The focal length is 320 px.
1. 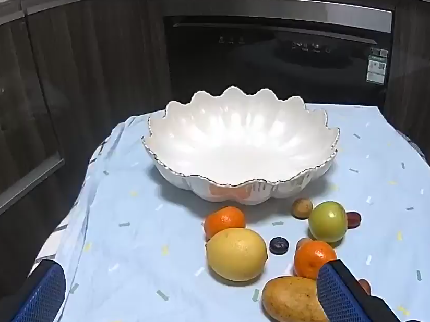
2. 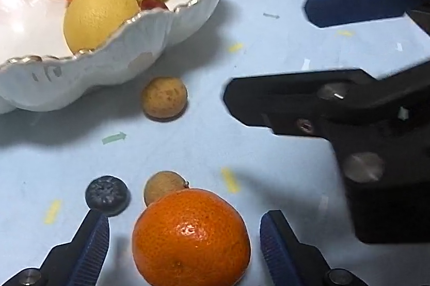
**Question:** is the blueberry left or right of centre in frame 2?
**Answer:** left

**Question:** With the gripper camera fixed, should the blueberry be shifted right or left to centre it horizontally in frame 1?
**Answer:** left

